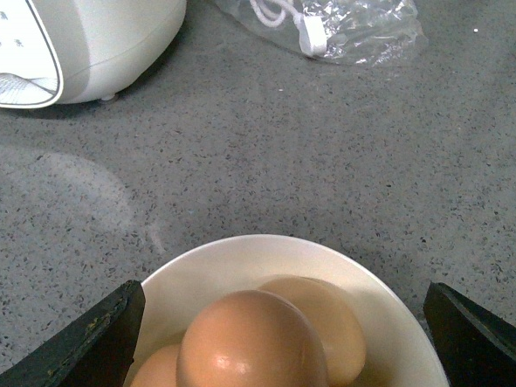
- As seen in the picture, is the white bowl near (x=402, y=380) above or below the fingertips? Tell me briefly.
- In the picture, the white bowl near (x=402, y=380) is below the fingertips.
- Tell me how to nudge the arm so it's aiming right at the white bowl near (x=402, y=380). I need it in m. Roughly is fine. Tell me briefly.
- Roughly 0.04 metres right and 0.04 metres down.
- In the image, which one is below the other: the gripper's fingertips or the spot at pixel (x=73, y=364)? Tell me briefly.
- In the image, the spot at pixel (x=73, y=364) is below the gripper's fingertips.
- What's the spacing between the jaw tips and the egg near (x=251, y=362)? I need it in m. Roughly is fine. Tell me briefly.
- About 0.03 metres.
